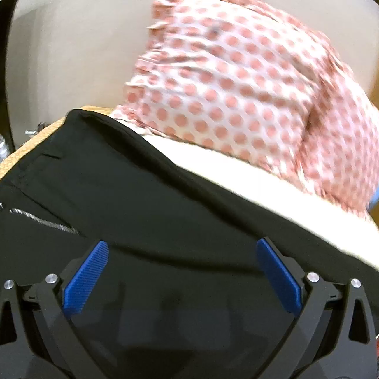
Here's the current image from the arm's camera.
What's the straight distance from the pink polka-dot ruffled pillow located at (x=242, y=102) over to the cream bed cover located at (x=242, y=181)? In cm, please. Reply in plain English.
The cream bed cover located at (x=242, y=181) lies at a distance from the pink polka-dot ruffled pillow located at (x=242, y=102) of about 17.1 cm.
Less than 20 cm between the lens and the cream bed cover located at (x=242, y=181)?
No
what is distance of the black fabric pants located at (x=131, y=204) to the camera
In cm, please. Reply in plain English.
The black fabric pants located at (x=131, y=204) lies at roughly 21.4 cm from the camera.
